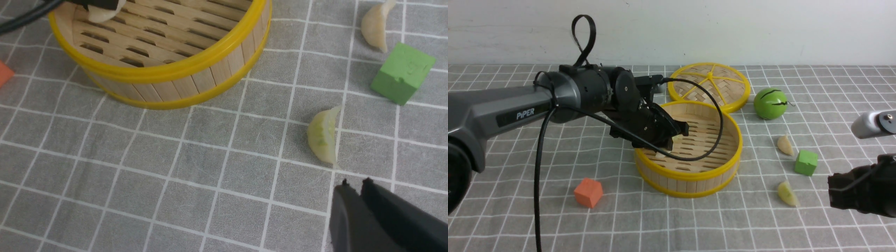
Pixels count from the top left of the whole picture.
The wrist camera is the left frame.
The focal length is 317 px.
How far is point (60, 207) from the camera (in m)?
0.306
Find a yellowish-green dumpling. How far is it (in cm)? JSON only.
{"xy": [324, 136], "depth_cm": 27.7}
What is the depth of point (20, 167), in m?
0.330
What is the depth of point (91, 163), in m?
0.320
